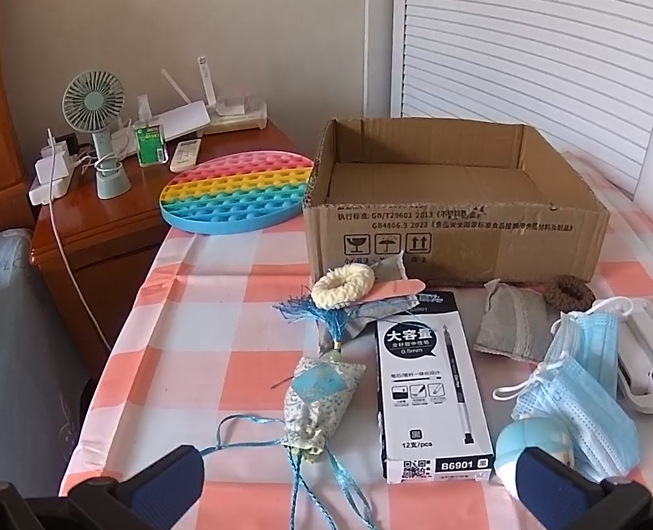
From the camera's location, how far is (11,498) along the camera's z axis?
2.79 inches

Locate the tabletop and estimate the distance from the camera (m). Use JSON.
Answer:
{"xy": [237, 317], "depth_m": 0.388}

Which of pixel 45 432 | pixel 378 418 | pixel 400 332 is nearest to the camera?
pixel 378 418

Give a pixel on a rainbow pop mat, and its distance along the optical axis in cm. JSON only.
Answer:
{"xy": [237, 188], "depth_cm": 55.7}

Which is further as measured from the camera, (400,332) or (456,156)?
(456,156)

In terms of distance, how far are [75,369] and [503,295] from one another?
0.686 metres

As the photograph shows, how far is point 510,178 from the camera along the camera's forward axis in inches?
22.04

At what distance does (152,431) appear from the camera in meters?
0.296

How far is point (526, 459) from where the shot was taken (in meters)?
0.117

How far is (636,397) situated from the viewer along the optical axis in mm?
275

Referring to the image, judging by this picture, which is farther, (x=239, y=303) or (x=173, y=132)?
(x=173, y=132)

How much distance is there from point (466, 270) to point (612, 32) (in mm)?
468

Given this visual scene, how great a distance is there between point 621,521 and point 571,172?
1.436ft

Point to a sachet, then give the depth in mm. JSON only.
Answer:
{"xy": [317, 403], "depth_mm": 280}

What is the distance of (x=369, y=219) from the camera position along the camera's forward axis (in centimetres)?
36.9

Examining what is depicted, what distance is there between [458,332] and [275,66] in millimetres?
913

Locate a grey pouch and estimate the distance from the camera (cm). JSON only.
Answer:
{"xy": [510, 324], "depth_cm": 33.4}

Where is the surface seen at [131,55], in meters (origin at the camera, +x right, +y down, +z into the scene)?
(-0.420, -0.462, 0.903)

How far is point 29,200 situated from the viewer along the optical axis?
751 millimetres

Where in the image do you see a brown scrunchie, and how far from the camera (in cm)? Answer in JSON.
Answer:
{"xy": [571, 292], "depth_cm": 38.2}

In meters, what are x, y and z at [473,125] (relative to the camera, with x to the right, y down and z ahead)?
(0.179, -0.180, 0.565)

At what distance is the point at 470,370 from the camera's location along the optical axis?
0.299 metres

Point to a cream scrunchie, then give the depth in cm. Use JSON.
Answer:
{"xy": [341, 285], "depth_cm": 33.7}
